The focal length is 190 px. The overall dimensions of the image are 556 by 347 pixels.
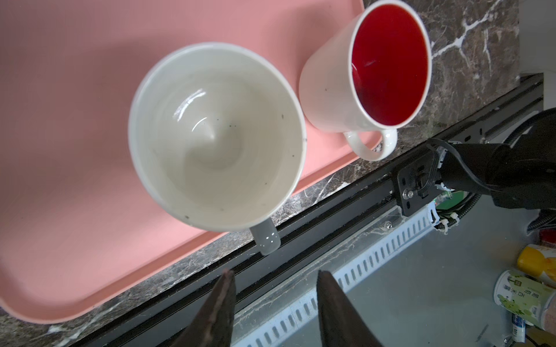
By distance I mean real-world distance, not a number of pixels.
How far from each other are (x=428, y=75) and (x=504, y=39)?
0.330m

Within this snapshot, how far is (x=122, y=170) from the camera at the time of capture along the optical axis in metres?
0.163

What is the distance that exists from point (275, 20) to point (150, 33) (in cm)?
11.2

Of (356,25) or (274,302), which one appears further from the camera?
(274,302)

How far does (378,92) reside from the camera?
19.7 centimetres

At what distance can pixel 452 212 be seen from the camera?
1.063 ft

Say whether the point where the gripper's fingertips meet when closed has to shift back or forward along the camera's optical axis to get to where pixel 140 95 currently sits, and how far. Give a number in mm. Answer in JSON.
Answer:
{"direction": "back", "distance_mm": 17}

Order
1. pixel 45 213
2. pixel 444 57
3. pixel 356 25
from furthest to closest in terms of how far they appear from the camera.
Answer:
pixel 444 57 > pixel 45 213 > pixel 356 25

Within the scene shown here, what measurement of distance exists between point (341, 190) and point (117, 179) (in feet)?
0.767

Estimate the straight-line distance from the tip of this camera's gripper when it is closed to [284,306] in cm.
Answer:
17.1

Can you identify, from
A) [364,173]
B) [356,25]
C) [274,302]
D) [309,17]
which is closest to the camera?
[356,25]

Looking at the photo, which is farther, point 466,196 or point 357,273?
point 466,196

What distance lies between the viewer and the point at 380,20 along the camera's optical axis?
6.06 inches

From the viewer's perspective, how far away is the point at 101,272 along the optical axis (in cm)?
16.6

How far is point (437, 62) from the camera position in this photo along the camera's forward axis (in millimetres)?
278

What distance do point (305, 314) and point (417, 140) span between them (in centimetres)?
27.2

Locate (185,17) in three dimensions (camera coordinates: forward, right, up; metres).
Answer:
(0.165, -0.076, 0.124)

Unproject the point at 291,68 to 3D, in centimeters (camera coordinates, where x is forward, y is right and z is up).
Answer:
(20.2, 1.6, 10.2)

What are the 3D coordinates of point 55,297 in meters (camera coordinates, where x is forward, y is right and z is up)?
(0.157, -0.178, -0.094)

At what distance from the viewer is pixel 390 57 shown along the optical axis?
0.178 metres

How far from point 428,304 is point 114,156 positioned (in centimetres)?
48.7

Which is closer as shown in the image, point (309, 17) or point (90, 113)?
point (90, 113)

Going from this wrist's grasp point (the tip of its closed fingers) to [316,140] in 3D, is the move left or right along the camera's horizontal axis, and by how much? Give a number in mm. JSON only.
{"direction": "right", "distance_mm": 48}

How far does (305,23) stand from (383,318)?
389 millimetres

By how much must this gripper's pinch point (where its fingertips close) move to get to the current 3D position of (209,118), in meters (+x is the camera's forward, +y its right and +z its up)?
(0.066, -0.053, 0.094)

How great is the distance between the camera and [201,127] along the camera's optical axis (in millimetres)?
165

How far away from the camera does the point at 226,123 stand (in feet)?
0.542
